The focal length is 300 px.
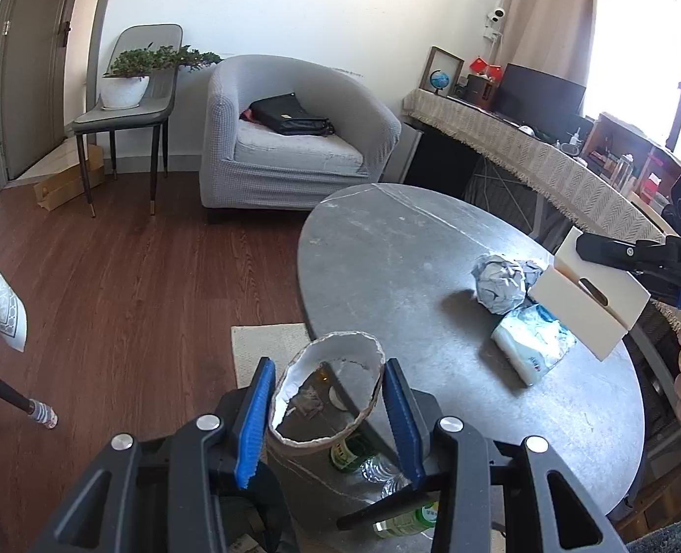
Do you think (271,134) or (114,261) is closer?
(114,261)

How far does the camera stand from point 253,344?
2.498 ft

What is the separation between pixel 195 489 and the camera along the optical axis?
4.8 centimetres

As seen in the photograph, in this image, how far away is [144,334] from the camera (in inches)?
26.28

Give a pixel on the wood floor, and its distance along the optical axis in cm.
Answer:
(134, 283), 78.3 cm

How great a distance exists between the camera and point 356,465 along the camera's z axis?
0.415 metres

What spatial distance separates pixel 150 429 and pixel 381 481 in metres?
0.490

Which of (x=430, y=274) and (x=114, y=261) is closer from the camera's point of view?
(x=430, y=274)

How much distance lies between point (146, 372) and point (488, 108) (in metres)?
2.070

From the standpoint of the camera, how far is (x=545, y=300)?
0.530 ft

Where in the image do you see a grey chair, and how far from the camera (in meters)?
[134,111], 0.831 meters

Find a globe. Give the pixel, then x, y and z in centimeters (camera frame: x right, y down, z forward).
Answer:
(440, 80), at (57.9, -111.9, 139.7)

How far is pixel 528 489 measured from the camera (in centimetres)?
4.8

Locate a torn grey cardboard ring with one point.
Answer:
(326, 396)

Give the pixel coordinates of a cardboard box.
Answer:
(67, 187)

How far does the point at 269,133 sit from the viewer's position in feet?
3.358

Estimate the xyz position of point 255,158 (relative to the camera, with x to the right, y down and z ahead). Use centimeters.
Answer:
(-27.8, -39.6, 93.0)

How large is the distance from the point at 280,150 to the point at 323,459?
0.907m

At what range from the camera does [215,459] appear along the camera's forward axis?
6.3 centimetres

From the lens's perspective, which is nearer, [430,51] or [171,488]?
[171,488]

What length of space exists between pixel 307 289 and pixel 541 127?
64.53 inches

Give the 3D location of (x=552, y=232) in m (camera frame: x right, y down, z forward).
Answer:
(0.940, -0.204, 1.094)

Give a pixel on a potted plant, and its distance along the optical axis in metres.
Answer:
[126, 84], 0.761 metres
